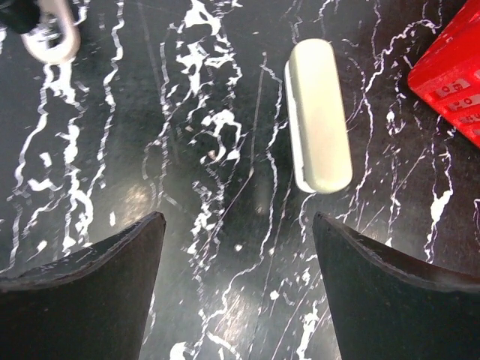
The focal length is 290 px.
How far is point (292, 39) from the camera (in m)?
0.233
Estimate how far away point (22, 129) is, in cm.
22.7
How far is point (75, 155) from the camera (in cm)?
22.9
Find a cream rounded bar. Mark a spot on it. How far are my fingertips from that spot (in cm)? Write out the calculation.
Where the fingertips would meet: at (239, 221), depth ≈ 14.9 cm
Cream rounded bar: at (320, 148), depth ≈ 18.6 cm
Forward = object depth − fingertip depth = 18.6 − 14.9 = 3.7 cm
Right of the fingertips ≈ 5.1 cm
Down from the fingertips ≈ -4.2 cm
Total distance = √(forward² + right² + down²) = √(3.7² + 5.1² + (-4.2)²) = 7.6 cm
